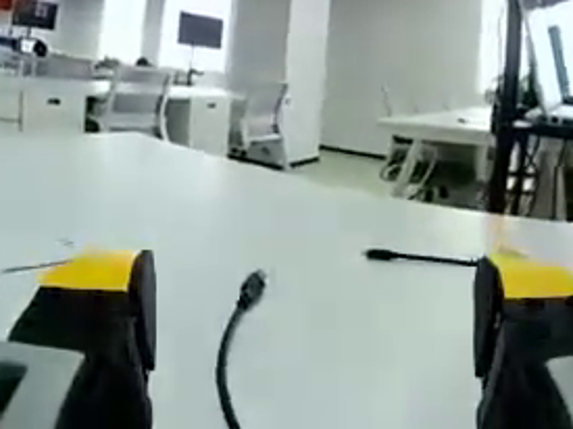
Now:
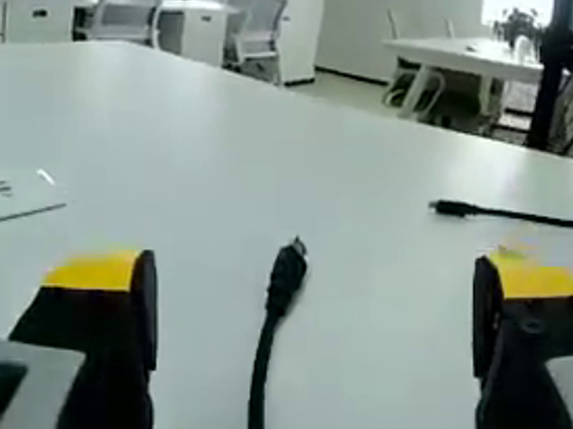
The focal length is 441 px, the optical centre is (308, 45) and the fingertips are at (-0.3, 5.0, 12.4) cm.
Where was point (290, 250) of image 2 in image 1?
[255, 276]
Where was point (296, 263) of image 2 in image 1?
[259, 285]
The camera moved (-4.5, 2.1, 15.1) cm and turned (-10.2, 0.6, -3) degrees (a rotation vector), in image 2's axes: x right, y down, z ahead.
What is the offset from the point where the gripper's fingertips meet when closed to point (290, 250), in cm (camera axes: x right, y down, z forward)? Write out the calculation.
In image 1: (255, 276)
Lens distortion: too large to triangulate
Depth ≈ 20.6 cm
Right of the camera ≈ -0.9 cm
Down from the camera ≈ 10.4 cm
From the fingertips = (right, down, depth) − fingertips = (-0.9, 10.4, 20.6) − (-0.3, 5.0, 12.4) = (-0.6, 5.4, 8.2) cm
Between the fingers? no
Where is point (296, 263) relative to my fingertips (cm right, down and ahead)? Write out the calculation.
In image 1: (259, 285)
Lens distortion: too large to triangulate
Depth ≈ 19.9 cm
Right of the camera ≈ -0.6 cm
Down from the camera ≈ 10.8 cm
From the fingertips = (right, down, depth) − fingertips = (-0.6, 10.8, 19.9) − (-0.3, 5.0, 12.4) = (-0.3, 5.8, 7.5) cm
Between the fingers? no
